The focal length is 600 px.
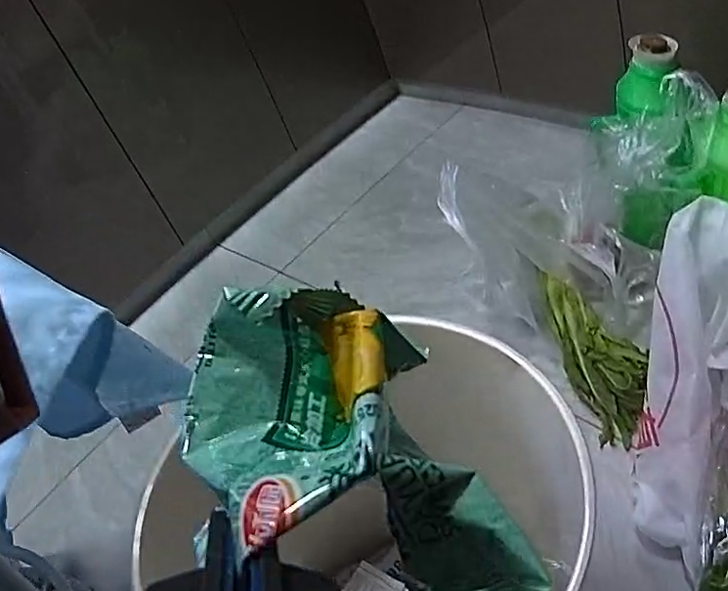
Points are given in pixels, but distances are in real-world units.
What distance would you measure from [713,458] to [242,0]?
3.626 ft

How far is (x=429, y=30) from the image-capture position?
4.175 ft

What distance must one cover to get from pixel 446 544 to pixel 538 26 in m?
1.169

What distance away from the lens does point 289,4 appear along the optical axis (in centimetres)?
117.1

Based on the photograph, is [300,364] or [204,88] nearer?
[300,364]

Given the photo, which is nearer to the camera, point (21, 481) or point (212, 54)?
point (21, 481)

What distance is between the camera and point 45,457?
37.38 inches

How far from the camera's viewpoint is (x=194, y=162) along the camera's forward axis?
1132 mm

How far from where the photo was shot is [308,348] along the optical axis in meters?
0.137

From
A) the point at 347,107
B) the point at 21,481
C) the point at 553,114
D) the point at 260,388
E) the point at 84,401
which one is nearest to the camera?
the point at 260,388

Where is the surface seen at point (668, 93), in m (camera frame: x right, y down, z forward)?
(0.365, -0.242, 0.615)

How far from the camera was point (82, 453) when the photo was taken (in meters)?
0.936

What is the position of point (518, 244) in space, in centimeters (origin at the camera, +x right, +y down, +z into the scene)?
(22.0, -7.5, 83.2)

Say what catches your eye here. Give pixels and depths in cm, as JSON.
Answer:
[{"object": "white bin", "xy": [573, 430], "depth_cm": 22.1}, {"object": "green wrapper", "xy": [320, 430], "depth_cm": 12.6}]

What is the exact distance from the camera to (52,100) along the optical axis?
875 millimetres

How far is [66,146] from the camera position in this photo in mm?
923

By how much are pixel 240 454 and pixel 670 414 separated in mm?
603

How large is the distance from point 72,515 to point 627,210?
36.71 inches
